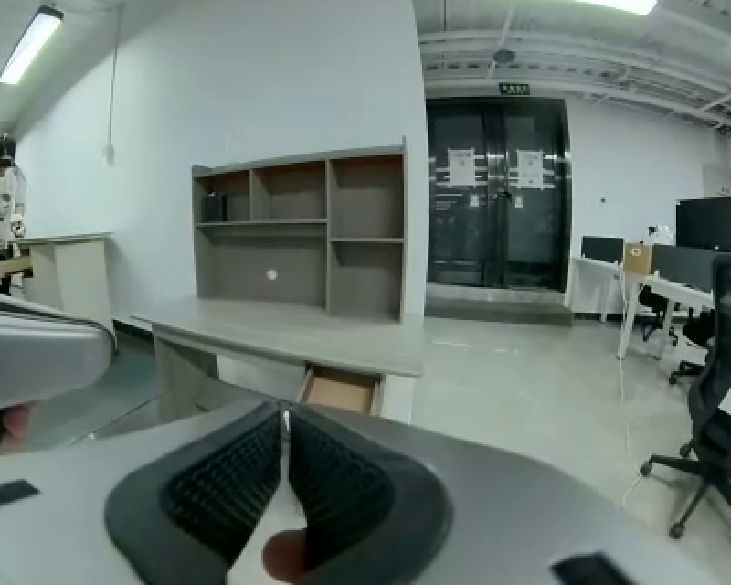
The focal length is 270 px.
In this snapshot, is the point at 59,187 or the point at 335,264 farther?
the point at 59,187

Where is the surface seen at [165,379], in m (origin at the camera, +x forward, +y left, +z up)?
(0.867, 0.753, -0.362)

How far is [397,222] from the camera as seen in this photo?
0.968m

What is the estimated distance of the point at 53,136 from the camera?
122.9 centimetres

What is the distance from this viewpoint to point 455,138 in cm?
324.4

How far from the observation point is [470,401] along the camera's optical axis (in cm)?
171.9

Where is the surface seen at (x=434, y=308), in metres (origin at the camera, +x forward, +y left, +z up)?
(3.422, -0.822, -0.187)

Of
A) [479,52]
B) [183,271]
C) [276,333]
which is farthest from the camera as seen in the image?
[479,52]

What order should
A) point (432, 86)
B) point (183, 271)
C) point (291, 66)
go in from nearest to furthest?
point (291, 66), point (183, 271), point (432, 86)

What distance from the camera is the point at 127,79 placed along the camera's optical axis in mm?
1018

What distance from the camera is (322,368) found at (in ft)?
2.576

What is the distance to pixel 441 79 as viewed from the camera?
107.64 inches

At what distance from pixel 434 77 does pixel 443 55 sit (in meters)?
0.481

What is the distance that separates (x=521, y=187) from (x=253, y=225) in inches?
135.07

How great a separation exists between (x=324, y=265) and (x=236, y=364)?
25.45 inches

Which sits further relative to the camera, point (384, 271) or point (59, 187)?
point (59, 187)

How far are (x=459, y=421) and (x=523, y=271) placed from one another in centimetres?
258.9

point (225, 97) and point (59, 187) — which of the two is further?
point (59, 187)

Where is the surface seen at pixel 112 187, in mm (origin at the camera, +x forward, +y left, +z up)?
(1203, 1583, 679)

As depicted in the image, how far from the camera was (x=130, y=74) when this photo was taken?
3.302 feet

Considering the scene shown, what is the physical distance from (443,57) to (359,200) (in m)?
2.599

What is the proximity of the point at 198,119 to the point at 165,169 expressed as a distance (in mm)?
331

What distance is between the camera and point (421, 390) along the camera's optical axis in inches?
71.62
